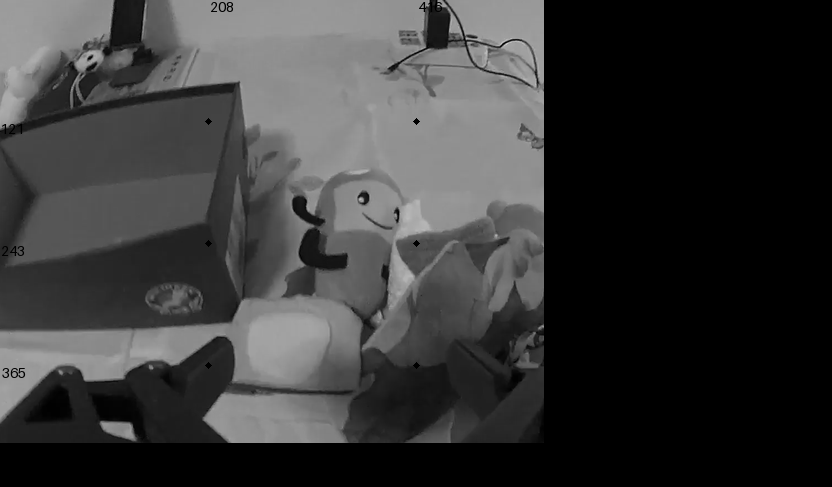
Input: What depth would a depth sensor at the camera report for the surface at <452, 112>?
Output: 0.44 meters
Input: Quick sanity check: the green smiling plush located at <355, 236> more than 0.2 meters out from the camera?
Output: Yes
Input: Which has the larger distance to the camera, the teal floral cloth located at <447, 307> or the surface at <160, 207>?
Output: The surface at <160, 207>
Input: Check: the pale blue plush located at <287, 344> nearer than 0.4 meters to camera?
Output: Yes
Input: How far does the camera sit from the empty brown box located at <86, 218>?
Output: 0.40 meters
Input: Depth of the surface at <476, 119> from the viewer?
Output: 0.43 meters
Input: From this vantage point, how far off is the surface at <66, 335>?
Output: 0.33 meters
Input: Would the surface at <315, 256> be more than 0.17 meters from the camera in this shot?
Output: Yes
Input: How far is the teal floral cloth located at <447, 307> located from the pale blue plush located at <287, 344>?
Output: 0.11 meters
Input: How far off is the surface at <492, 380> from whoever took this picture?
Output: 0.09 meters
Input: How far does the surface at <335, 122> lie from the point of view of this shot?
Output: 0.46 meters
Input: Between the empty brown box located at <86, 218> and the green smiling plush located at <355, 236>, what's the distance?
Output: 0.28 meters
